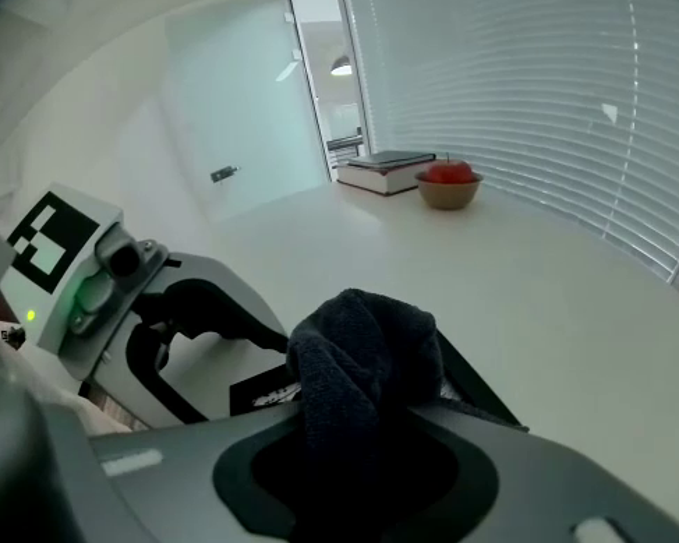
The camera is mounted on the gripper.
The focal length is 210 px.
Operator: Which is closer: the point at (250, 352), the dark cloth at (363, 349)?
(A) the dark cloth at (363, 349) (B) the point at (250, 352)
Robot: A
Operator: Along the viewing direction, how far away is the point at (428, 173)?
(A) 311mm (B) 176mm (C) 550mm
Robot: A
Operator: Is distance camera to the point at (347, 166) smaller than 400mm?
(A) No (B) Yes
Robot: A
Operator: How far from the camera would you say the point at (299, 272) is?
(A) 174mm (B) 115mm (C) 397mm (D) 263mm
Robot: D
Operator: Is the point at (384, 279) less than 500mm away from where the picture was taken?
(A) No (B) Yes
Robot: B
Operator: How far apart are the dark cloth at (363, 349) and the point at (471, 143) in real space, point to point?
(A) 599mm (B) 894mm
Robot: A
